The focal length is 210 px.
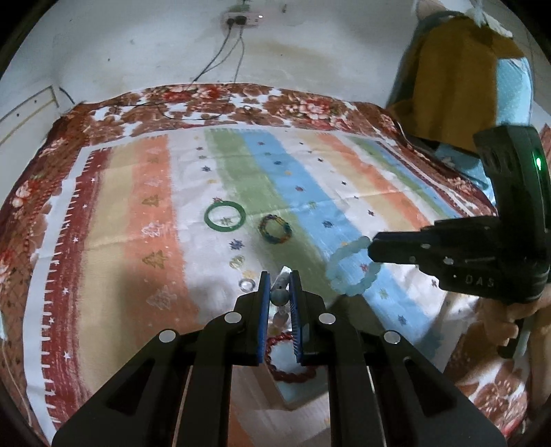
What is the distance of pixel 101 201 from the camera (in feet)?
1.062

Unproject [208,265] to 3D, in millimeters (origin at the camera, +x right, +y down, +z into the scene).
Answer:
(-104, 57, 298)

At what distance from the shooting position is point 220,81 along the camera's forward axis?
85.1 cm

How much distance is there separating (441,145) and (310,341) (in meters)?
1.387

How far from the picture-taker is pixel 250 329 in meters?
0.076

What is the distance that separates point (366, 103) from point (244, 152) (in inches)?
41.85

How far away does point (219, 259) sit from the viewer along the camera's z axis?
0.310 metres

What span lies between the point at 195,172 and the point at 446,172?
123.2 cm

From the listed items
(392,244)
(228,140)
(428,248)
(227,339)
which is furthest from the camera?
(228,140)

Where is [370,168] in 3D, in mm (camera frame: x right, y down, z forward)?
(328, -211, 687)

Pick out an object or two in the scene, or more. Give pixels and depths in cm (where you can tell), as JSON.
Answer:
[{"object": "multicoloured beaded bracelet", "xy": [274, 229]}, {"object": "clear beaded bracelet", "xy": [279, 297]}, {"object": "green bangle", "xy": [225, 217]}, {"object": "striped cloth", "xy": [137, 224], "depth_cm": 31.4}, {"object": "floral blanket", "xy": [310, 107], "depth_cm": 93.4}, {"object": "red beaded bracelet", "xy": [289, 358]}]

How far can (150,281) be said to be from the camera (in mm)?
252

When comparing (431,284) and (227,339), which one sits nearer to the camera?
(227,339)

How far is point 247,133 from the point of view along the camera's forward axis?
64.9 cm

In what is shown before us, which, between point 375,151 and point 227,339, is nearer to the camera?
point 227,339

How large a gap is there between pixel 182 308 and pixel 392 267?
1.232 ft

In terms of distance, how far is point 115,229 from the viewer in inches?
11.49

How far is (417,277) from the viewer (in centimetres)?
36.0
